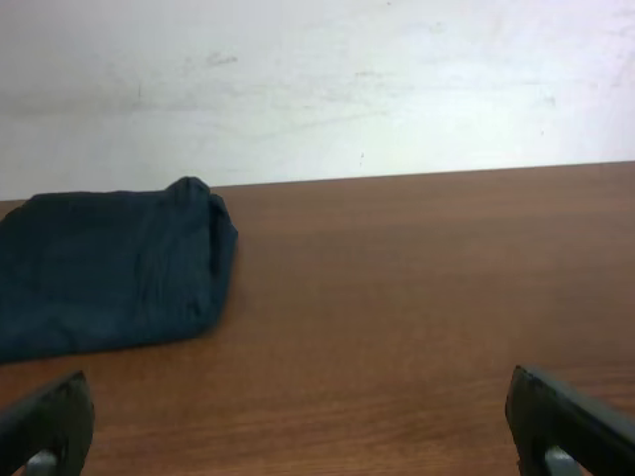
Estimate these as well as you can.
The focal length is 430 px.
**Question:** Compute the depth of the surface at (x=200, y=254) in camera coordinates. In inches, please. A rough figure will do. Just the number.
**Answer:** 16

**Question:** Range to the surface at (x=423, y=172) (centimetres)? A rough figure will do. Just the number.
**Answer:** 64

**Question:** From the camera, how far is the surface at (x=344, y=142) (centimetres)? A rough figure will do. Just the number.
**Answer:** 60

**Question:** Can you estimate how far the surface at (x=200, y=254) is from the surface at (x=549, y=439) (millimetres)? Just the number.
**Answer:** 353

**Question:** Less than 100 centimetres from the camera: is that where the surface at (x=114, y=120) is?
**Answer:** Yes.

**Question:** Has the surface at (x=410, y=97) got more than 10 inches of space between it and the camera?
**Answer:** Yes.

